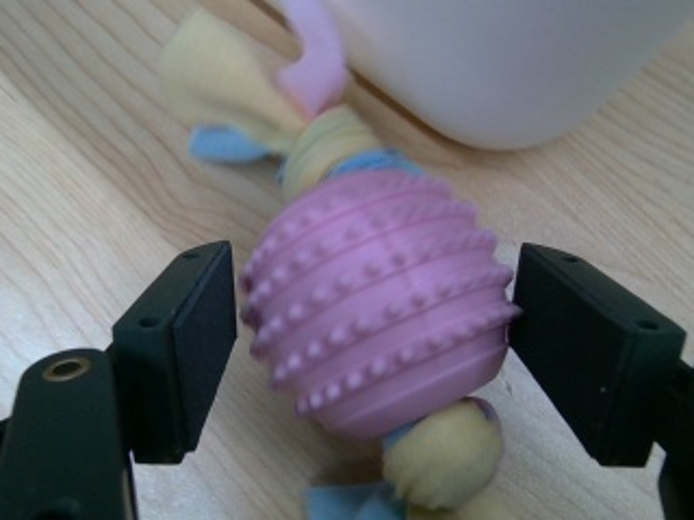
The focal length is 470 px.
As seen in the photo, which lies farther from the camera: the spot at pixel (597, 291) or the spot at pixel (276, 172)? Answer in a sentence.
Of the spot at pixel (597, 291) and the spot at pixel (276, 172), the more remote from the camera is the spot at pixel (276, 172).
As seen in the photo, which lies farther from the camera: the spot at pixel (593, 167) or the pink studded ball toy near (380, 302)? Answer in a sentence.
Of the spot at pixel (593, 167) and the pink studded ball toy near (380, 302), the more remote from the camera is the spot at pixel (593, 167).
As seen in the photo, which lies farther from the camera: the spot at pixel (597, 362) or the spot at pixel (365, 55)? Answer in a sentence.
Of the spot at pixel (597, 362) and the spot at pixel (365, 55), the more remote from the camera is the spot at pixel (365, 55).
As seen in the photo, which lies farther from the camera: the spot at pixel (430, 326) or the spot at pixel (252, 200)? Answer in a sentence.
Of the spot at pixel (430, 326) and the spot at pixel (252, 200), the more remote from the camera is the spot at pixel (252, 200).
